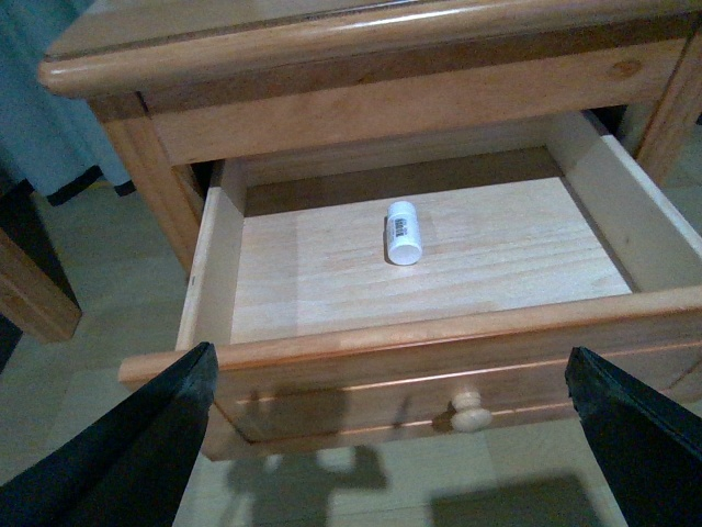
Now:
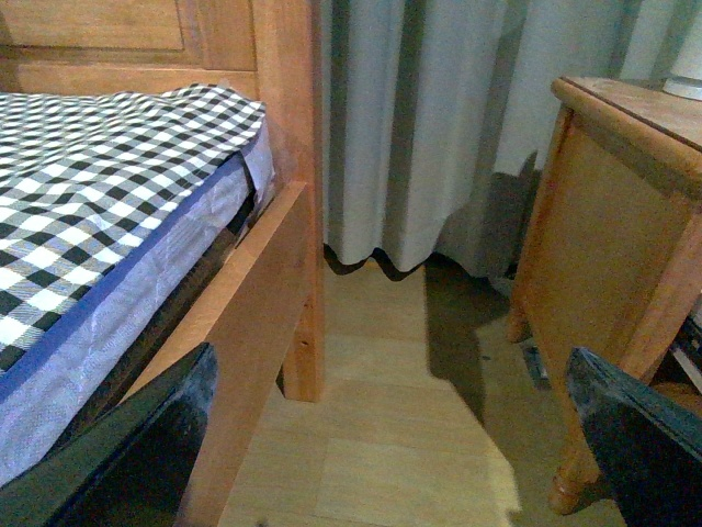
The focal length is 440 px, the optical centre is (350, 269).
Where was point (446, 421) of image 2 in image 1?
hidden
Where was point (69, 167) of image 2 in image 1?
out of view
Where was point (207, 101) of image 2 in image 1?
out of view
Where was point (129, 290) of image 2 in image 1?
out of view
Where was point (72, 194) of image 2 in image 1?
out of view
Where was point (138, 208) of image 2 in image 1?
out of view
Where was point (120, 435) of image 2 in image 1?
on the gripper
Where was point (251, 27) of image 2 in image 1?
out of view
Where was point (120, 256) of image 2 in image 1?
out of view
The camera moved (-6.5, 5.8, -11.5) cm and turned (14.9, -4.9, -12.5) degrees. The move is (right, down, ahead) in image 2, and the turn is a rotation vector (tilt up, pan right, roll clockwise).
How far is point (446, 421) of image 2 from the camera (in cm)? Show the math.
Match in image 1: hidden, so can't triangulate
Estimated depth ≈ 71.9 cm
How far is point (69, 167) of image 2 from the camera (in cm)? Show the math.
Match in image 1: out of view, so can't triangulate
Estimated depth ≈ 28.0 cm
